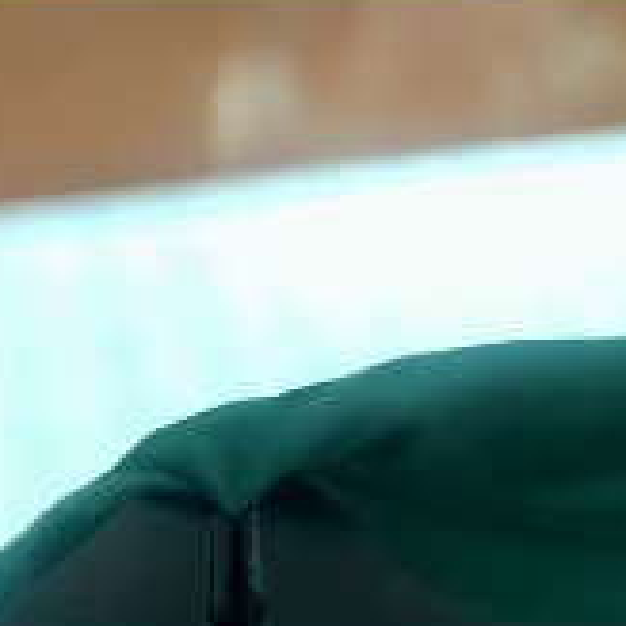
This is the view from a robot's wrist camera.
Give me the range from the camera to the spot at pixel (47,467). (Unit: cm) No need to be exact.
Around 65 cm
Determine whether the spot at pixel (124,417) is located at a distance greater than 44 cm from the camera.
Yes
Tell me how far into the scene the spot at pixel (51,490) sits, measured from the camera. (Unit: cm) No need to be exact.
Around 64 cm
